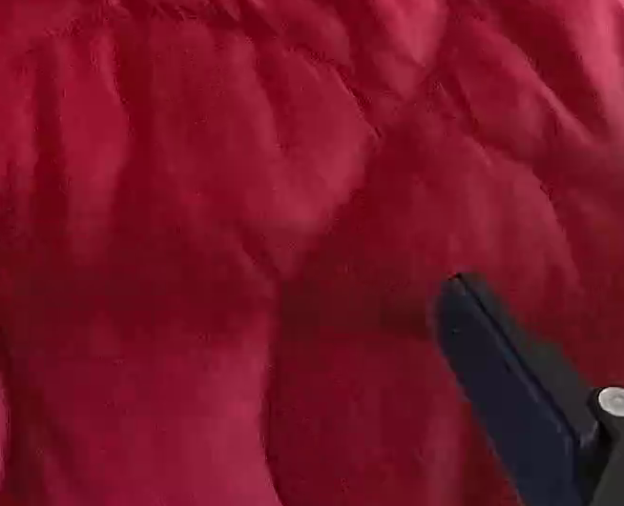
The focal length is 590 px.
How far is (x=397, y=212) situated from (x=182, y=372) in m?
0.06

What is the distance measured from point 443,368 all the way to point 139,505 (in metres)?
0.07

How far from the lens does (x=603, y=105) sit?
0.15m

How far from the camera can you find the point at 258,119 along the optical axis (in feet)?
0.48

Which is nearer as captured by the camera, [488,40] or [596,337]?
[596,337]

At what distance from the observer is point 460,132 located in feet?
0.50

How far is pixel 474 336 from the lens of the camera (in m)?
0.10

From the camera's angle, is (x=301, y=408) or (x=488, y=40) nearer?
(x=301, y=408)

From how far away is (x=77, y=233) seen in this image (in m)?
0.13

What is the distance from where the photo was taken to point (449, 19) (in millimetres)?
165

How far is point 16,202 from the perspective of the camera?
0.13m

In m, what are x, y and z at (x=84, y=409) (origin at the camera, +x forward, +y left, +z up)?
(0.121, 0.048, -0.037)

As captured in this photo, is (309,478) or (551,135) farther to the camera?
(551,135)

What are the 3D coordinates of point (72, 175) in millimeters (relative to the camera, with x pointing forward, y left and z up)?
(133, 57, 17)

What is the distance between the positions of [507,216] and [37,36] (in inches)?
5.31

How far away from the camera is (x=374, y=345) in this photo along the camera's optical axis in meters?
0.13

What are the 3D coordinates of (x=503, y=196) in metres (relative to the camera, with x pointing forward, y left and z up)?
(0.145, -0.049, 0.012)

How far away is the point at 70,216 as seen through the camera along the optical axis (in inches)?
5.14

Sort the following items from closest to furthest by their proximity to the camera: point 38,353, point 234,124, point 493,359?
point 493,359 < point 38,353 < point 234,124

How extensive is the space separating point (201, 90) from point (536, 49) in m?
0.10

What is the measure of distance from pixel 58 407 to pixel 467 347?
8.6cm

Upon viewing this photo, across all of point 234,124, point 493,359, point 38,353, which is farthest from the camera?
point 234,124

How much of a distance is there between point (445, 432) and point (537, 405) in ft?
0.15
